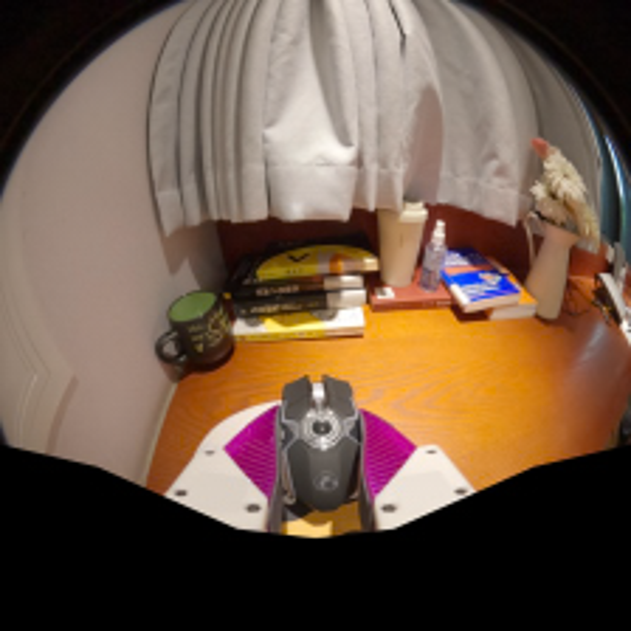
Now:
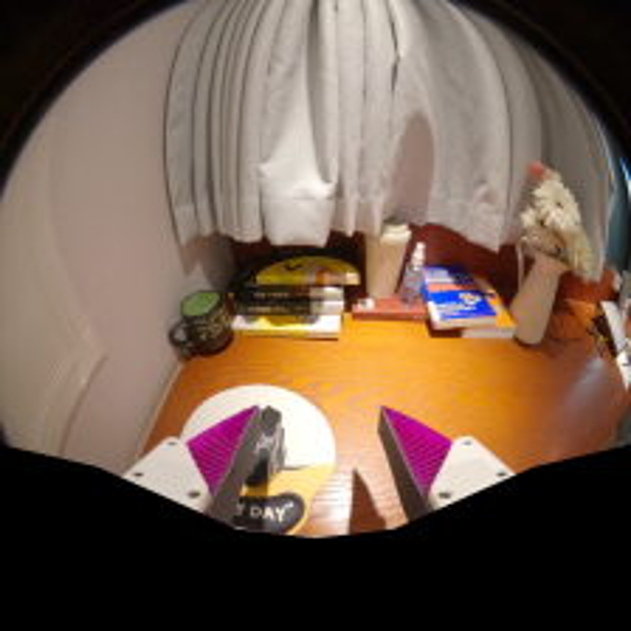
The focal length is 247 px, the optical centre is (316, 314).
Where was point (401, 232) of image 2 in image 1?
[418, 210]
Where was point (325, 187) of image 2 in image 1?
[346, 151]
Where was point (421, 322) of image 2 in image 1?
[445, 308]
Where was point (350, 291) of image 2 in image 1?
[364, 282]
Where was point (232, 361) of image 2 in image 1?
[238, 376]
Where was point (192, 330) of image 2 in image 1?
[186, 341]
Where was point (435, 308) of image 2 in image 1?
[460, 291]
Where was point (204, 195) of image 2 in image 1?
[192, 177]
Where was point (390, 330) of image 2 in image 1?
[416, 320]
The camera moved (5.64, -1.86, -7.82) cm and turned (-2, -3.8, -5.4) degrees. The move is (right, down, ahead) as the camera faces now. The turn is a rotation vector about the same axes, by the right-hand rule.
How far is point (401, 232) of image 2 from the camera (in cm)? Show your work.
Same point in image 1: (418, 210)
Lens distortion: too large to triangulate
Estimated depth ≈ 42.7 cm
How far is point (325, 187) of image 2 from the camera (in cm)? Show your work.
Same point in image 1: (346, 151)
Lens distortion: too large to triangulate
Estimated depth ≈ 30.8 cm
